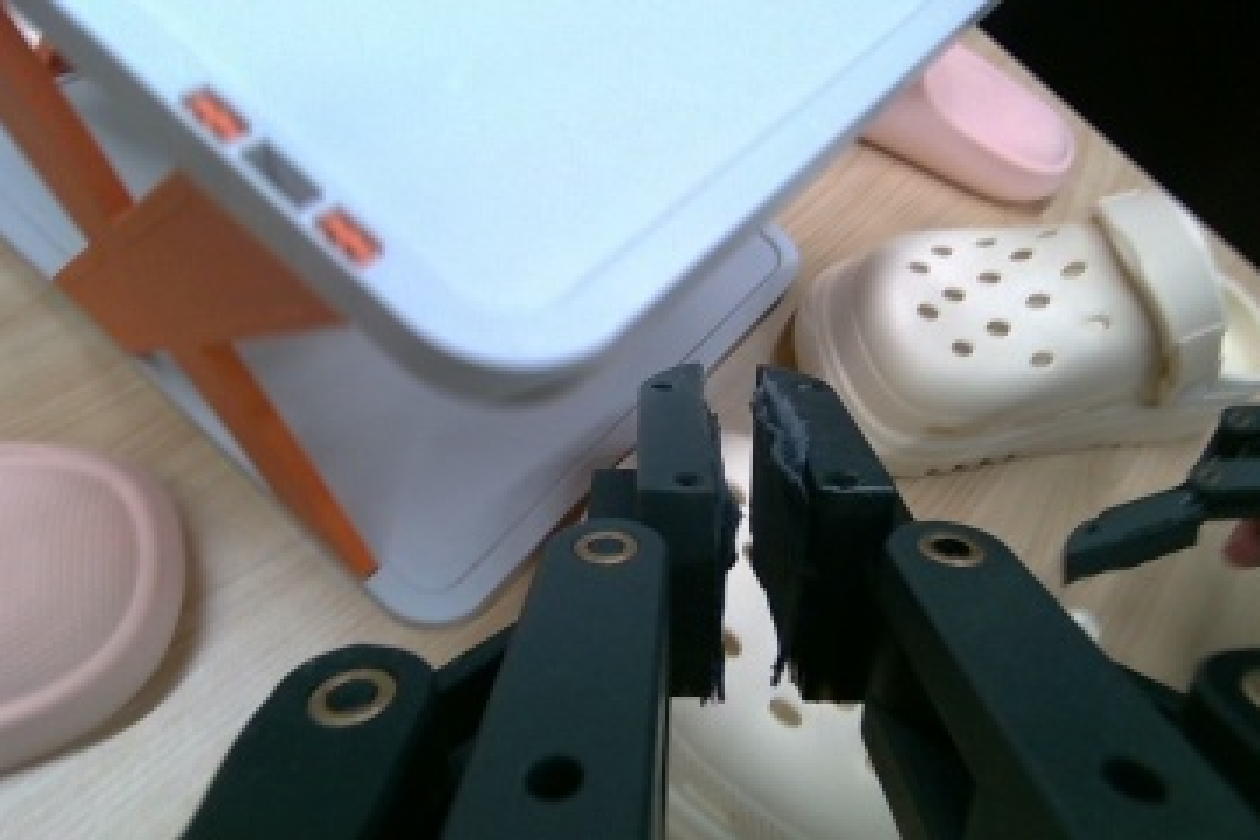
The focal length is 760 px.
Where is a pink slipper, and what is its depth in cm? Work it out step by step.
Position in the image: (50, 551)
Edge pixels: (49, 446), (49, 750)
Apparent size = 750 - 446 = 304 px
True size ~ 8.1 cm
Depth = focal length * true size / apparent size = 760 * 8.1 / 304 = 20.2 cm
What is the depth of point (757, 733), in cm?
26.4
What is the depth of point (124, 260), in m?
0.169
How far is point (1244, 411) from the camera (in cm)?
22.6
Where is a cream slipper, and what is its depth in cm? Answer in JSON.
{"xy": [1006, 341], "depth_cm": 29.3}
